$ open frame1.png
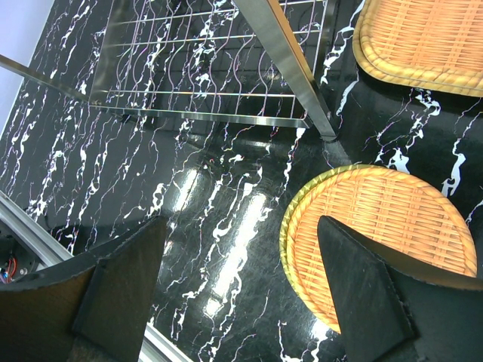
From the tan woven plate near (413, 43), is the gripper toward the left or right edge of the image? left
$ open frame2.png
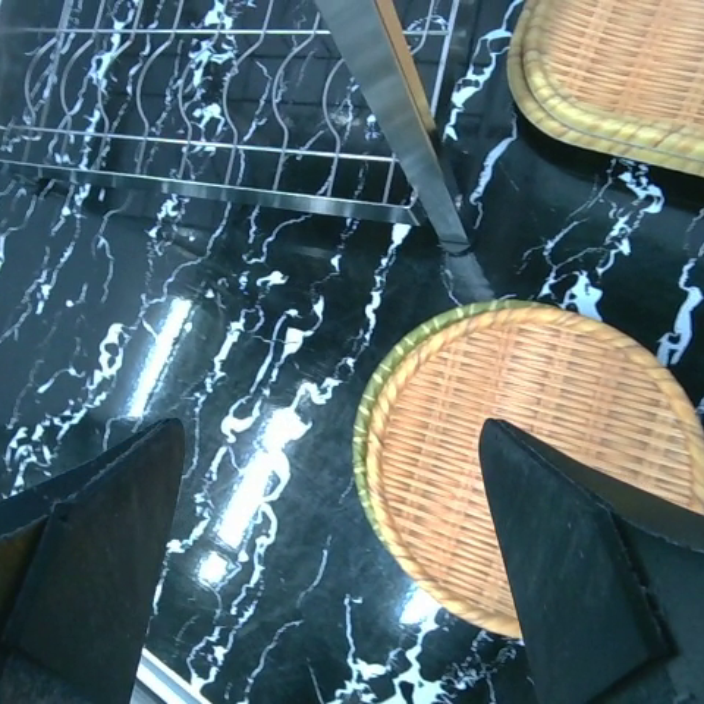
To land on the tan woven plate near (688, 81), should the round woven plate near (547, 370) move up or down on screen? up
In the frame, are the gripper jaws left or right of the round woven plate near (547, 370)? left
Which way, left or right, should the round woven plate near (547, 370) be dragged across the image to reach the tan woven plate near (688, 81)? right
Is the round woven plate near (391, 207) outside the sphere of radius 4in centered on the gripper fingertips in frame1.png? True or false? True.
